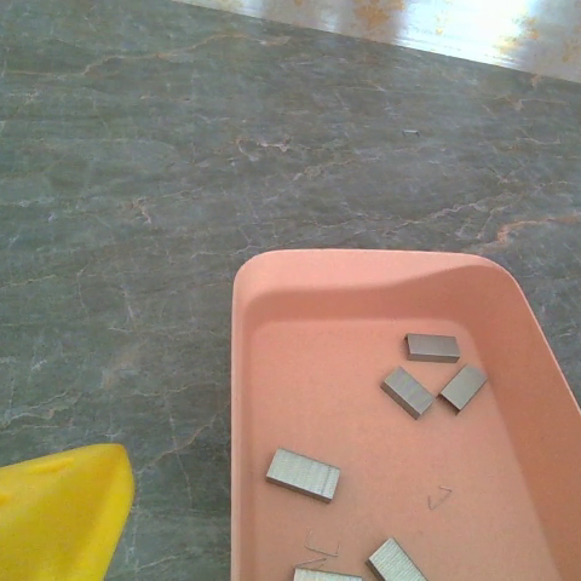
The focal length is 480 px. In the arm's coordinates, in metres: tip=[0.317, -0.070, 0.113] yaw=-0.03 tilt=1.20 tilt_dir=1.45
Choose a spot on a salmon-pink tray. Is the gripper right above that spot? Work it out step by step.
Salmon-pink tray: pixel (377, 259)
Where the gripper would land: (301, 579)
Offset right in the image ~ 0.019 m
Offset up in the image ~ 0.125 m
Image right, in the arm's axes = (cos(yaw), sin(yaw)) = (cos(-0.03), sin(-0.03)) = (1.000, -0.030)
Image up, in the arm's axes = (-sin(yaw), cos(yaw)) = (0.030, 1.000)
Move = offset right * image right + offset up * image up = 0.019 * (1.000, -0.030) + 0.125 * (0.030, 1.000) = (0.023, 0.124) m
Goal = tip + move = (0.317, -0.070) + (0.023, 0.124) = (0.340, 0.054) m
Length of the move = sqrt(0.023**2 + 0.124**2) = 0.126 m
Lined up (within 0.02 m)? 0.126 >= 0.02, so no
